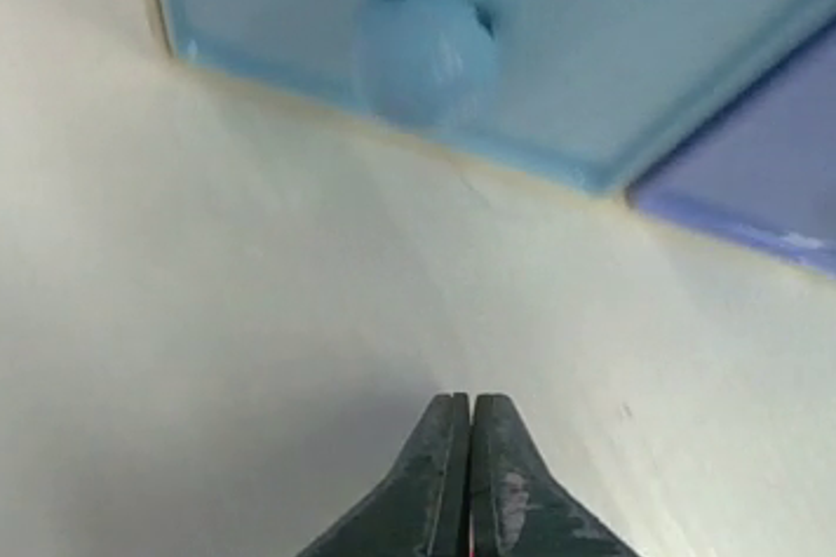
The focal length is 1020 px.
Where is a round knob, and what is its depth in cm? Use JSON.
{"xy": [423, 66], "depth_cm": 12.0}
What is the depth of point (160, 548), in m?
0.146
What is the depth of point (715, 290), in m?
0.173
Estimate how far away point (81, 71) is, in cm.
15.7
